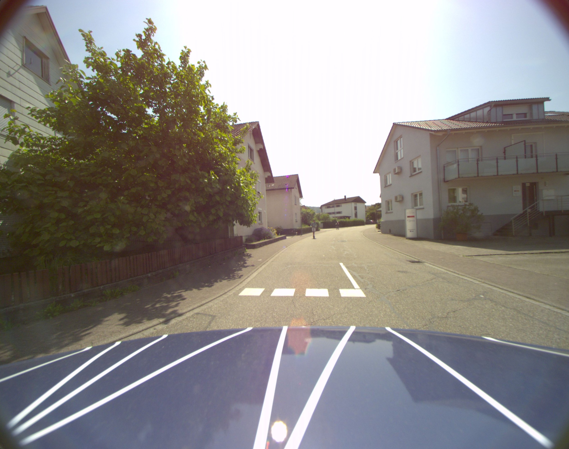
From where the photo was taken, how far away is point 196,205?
659cm

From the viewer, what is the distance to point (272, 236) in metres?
16.4

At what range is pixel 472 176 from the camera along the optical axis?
12.6 m

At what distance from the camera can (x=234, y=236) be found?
41.0ft

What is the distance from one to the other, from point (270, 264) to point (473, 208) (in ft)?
41.1

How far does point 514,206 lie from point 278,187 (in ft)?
72.9

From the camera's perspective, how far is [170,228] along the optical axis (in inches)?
238

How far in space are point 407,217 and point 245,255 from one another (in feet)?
40.7

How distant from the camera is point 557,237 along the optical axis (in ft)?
44.1

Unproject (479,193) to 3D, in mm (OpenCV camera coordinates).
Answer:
(13335, -2255, 13776)

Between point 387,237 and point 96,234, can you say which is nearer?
point 96,234

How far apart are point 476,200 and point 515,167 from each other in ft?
8.56

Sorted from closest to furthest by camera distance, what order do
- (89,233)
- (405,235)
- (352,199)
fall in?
1. (89,233)
2. (405,235)
3. (352,199)

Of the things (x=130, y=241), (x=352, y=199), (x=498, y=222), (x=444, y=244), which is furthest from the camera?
(x=352, y=199)

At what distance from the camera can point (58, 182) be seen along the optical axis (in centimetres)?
568

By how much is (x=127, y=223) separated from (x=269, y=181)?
1647 centimetres

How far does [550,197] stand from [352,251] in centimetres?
1462

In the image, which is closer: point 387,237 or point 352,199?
point 387,237

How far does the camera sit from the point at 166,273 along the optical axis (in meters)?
5.77

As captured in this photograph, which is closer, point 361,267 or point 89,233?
point 89,233

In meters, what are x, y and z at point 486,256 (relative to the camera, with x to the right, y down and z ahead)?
(8.32, 1.25, 8.26)

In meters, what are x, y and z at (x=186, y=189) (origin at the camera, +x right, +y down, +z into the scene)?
(-3.13, -1.17, 6.29)

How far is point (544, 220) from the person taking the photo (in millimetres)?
13619
